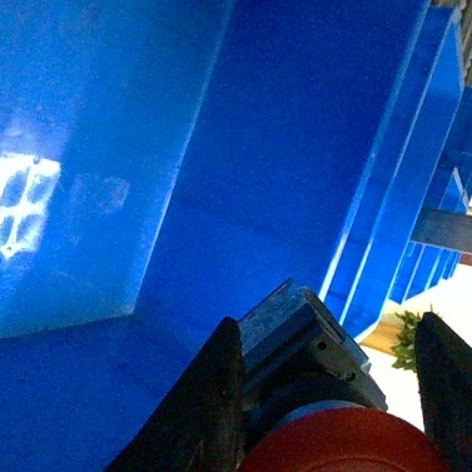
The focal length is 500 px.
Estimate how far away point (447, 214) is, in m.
0.842
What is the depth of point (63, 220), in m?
0.325
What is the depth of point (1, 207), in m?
0.285
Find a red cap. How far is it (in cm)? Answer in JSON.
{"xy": [341, 461], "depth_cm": 7.1}
